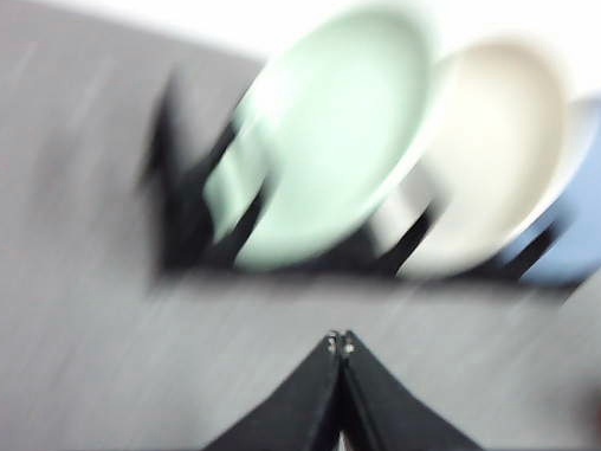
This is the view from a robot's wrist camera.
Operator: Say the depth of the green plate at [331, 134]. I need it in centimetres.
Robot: I'd estimate 37.8 centimetres.
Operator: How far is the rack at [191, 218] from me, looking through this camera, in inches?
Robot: 14.0 inches, roughly.
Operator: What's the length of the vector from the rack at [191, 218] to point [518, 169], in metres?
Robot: I get 0.226 metres.
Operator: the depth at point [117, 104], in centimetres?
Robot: 48.1 centimetres, roughly.
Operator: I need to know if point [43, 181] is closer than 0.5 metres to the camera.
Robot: Yes
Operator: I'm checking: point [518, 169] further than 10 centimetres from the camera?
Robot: Yes
